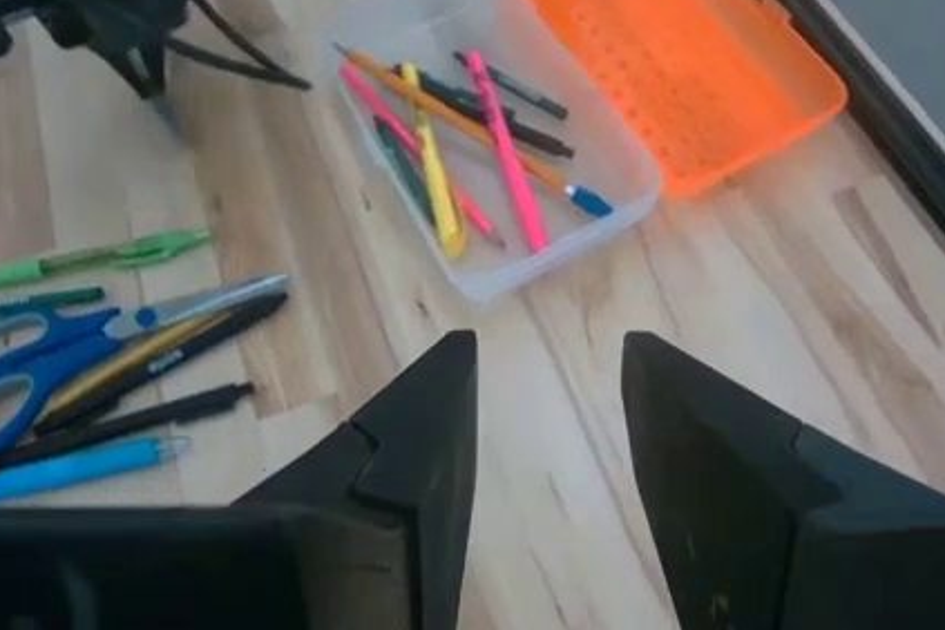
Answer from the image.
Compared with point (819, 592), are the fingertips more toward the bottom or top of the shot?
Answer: top
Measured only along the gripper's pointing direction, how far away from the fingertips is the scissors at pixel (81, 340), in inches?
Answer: 10in
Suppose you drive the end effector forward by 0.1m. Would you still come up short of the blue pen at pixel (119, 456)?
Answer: yes
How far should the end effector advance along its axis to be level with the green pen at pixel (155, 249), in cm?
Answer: 29cm
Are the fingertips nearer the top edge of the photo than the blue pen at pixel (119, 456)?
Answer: yes
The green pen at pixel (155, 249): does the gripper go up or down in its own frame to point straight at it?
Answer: down
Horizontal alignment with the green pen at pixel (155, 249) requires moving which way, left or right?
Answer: left
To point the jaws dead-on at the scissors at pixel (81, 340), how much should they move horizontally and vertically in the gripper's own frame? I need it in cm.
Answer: left 23cm, down 14cm
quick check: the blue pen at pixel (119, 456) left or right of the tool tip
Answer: left
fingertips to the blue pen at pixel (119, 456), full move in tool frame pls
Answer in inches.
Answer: left 8in, down 7in, forward 8in
